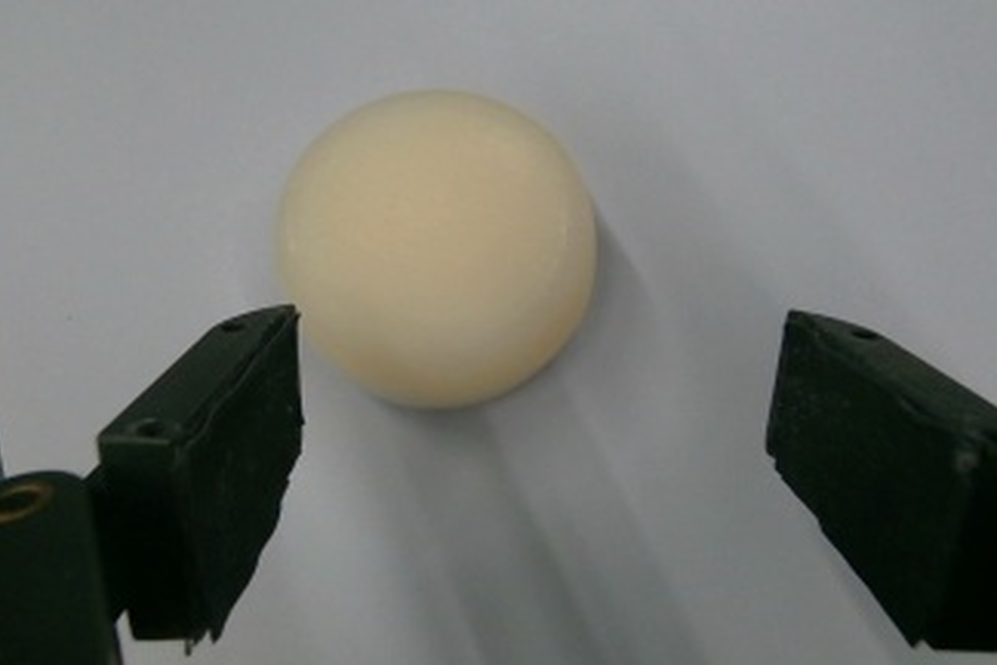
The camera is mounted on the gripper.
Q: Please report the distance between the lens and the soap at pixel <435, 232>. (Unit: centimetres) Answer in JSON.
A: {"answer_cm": 13.2}
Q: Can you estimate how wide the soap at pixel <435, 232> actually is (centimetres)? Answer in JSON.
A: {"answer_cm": 6.5}
